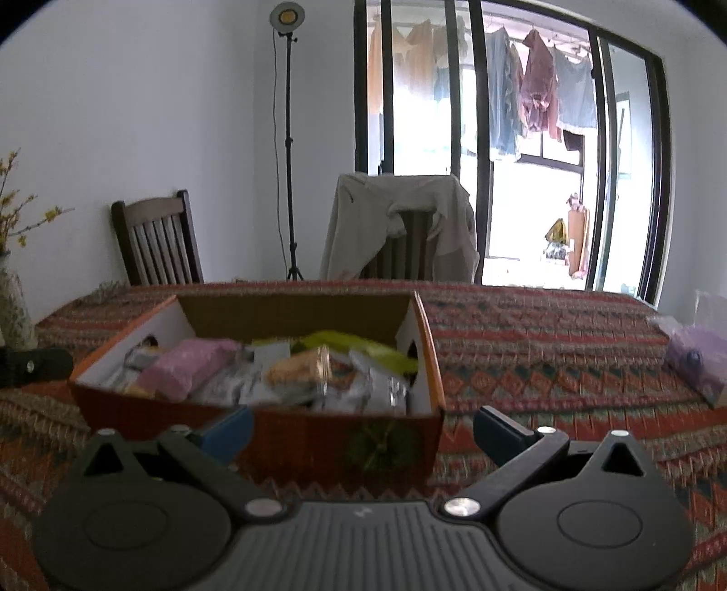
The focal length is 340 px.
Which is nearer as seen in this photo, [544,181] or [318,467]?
[318,467]

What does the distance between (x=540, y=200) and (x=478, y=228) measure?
1.919 metres

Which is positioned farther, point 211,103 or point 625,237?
point 625,237

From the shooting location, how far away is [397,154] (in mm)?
1937

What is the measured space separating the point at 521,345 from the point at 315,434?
12.96 inches

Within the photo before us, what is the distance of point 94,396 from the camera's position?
212 mm

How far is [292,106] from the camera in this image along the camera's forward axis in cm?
171.6

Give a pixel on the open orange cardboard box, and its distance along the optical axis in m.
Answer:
(340, 436), 0.203 m

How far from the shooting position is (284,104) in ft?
5.158

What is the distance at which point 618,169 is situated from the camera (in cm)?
178.1

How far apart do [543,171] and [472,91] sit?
197.1cm

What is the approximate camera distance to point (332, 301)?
1.362 feet

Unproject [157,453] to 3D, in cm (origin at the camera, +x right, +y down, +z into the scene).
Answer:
(-5.5, 4.1, 7.0)

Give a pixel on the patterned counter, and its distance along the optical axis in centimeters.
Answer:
[546, 346], 41.7 centimeters

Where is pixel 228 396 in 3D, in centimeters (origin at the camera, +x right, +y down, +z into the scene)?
(-11.2, 8.2, 25.5)

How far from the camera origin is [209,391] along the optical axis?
261 millimetres

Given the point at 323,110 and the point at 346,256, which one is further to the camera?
the point at 323,110

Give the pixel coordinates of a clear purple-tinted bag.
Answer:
[700, 355]

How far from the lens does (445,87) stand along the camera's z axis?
5.943ft

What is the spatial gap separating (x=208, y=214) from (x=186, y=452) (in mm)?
1517

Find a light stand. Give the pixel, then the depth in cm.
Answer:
(289,136), 159.0 cm

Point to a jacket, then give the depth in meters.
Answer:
[399,222], 1.173 meters
